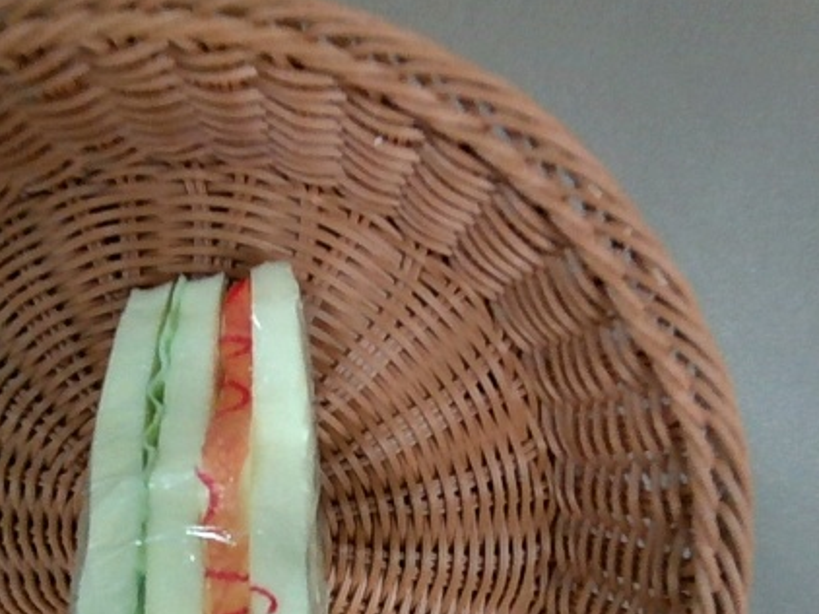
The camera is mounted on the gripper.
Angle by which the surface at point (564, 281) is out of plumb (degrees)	23 degrees
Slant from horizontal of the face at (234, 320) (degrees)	46 degrees
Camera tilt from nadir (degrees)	8 degrees
